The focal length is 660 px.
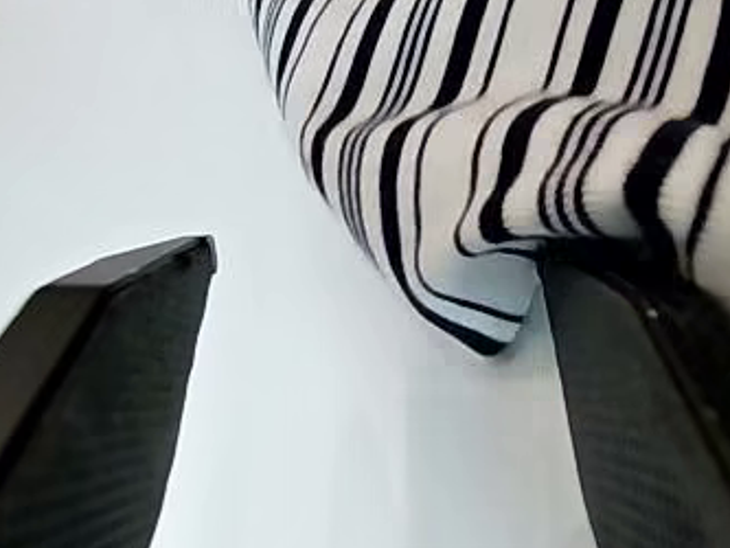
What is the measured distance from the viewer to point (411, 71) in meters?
0.129

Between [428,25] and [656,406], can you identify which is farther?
[428,25]

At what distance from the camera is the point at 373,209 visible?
11.6 centimetres

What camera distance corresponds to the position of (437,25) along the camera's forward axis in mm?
128

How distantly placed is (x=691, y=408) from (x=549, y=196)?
3.6cm

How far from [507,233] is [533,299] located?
0.043 ft

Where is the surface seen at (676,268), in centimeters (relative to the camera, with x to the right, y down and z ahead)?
(3.5, -0.1, 7.3)

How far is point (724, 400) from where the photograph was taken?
57 millimetres

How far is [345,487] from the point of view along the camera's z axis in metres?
0.117

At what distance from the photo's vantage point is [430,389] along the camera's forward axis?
10.8 cm

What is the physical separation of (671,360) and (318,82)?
109 millimetres

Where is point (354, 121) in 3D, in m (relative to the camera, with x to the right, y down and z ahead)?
(-0.002, -0.032, 0.135)

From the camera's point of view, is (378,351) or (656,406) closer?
(656,406)

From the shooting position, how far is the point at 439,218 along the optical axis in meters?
0.103

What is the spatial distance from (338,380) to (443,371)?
2.4 cm

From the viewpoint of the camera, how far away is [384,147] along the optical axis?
117mm

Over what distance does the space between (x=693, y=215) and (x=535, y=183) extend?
22mm

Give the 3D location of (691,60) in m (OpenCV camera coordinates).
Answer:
(0.047, -0.031, 0.091)

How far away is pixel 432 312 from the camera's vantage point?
0.350 ft

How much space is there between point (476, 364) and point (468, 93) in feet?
0.158
